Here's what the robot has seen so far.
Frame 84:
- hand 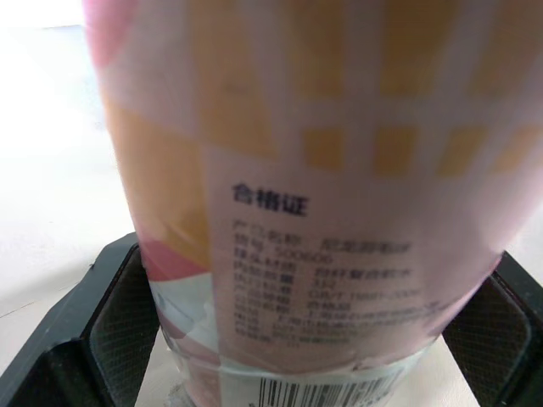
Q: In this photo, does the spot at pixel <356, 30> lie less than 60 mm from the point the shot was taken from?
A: Yes
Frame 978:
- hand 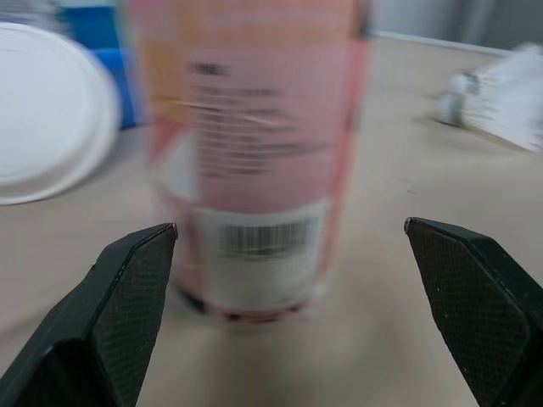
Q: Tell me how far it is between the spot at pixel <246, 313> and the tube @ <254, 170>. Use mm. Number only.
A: 54
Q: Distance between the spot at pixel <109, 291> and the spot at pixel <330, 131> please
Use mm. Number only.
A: 61
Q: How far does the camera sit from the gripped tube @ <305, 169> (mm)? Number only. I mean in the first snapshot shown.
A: 41
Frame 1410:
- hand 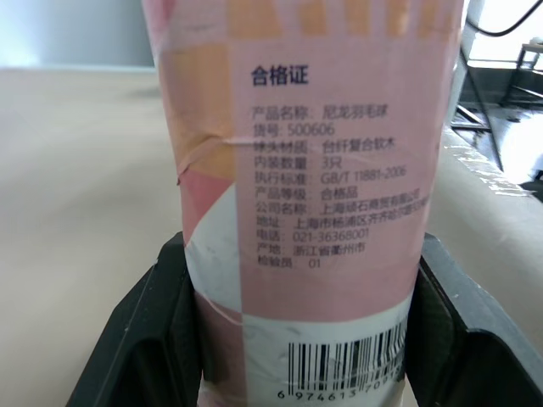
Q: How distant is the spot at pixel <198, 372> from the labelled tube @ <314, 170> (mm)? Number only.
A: 49
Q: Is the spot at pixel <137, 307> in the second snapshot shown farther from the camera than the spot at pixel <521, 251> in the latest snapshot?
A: No
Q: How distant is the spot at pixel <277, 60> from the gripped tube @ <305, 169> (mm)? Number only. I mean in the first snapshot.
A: 13
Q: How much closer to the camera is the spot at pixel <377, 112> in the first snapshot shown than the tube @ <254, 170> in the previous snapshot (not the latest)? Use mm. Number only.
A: 46
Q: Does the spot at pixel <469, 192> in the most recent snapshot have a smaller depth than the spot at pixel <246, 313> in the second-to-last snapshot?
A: No
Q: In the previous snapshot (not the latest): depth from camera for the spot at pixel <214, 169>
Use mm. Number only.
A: 84
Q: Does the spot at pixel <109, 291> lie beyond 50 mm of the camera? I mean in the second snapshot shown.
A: Yes
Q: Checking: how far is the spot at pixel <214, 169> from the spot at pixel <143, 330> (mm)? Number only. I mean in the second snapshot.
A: 41
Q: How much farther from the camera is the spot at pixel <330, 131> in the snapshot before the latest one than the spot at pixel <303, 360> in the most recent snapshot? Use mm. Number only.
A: 26
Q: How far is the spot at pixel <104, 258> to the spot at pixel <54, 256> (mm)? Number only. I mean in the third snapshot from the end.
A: 76
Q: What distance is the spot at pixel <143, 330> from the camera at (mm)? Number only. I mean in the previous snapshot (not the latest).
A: 73
